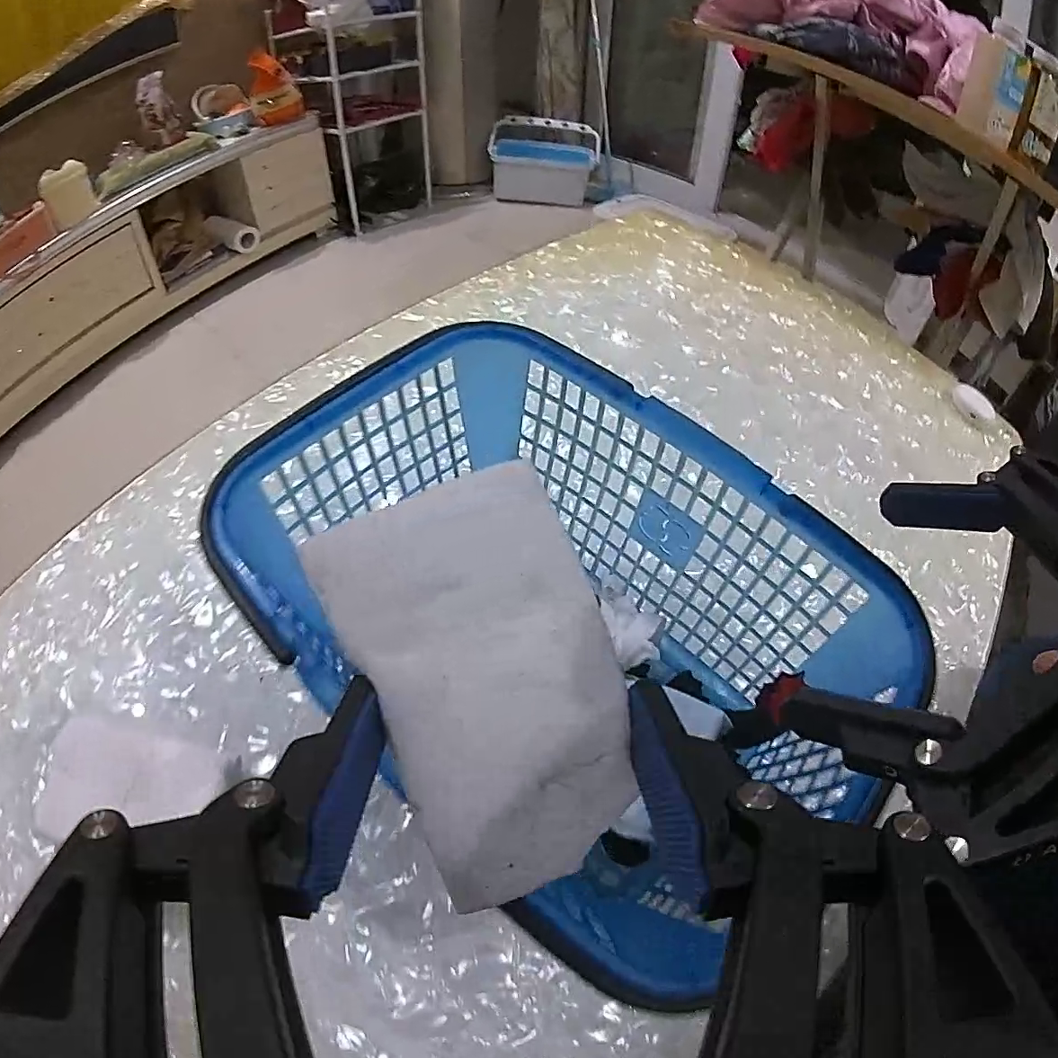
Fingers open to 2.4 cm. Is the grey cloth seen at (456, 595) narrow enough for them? No.
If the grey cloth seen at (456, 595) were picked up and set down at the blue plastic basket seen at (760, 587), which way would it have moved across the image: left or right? Right.
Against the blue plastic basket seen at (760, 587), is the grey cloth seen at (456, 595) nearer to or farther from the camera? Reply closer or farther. Closer.
